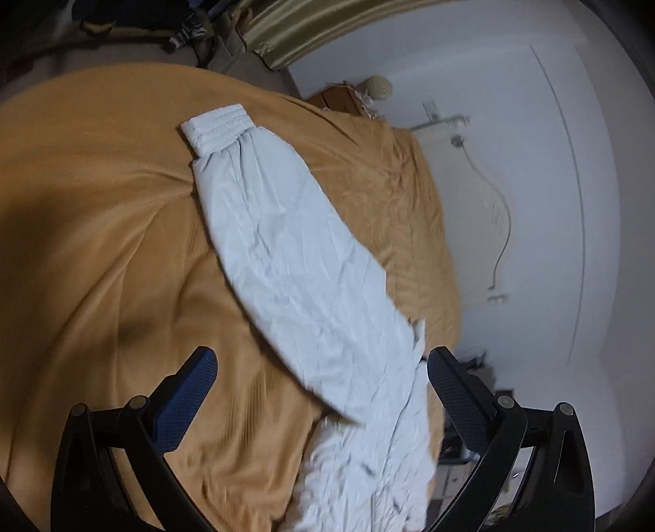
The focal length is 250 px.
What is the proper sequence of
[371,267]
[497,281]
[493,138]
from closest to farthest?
[371,267] < [493,138] < [497,281]

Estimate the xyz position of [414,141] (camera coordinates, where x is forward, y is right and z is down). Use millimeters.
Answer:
(1377, 595, -853)

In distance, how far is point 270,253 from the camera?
0.813 feet

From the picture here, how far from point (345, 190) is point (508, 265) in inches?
76.19

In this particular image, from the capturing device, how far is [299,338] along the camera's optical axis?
0.27m

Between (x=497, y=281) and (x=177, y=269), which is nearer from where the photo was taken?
(x=177, y=269)

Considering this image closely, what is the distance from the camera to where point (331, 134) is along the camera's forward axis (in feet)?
1.55

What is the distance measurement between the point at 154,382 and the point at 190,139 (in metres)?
0.20

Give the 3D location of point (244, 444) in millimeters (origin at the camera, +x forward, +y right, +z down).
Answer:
(186, -71, 155)

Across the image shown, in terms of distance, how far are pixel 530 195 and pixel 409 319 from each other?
5.240ft

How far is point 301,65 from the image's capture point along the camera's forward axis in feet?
4.55

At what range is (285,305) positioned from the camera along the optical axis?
10.13 inches

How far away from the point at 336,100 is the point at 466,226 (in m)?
1.30

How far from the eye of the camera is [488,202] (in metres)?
1.53

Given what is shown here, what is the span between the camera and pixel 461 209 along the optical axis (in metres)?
1.64

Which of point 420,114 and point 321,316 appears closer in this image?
point 321,316

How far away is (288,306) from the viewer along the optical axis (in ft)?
0.86
